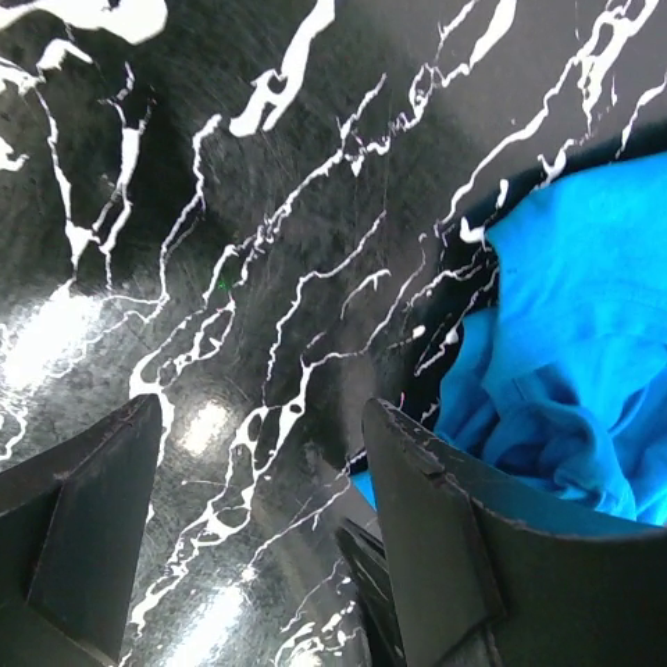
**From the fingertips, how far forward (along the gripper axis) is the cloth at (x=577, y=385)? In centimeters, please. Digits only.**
6

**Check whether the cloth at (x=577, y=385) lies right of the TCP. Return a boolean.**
True

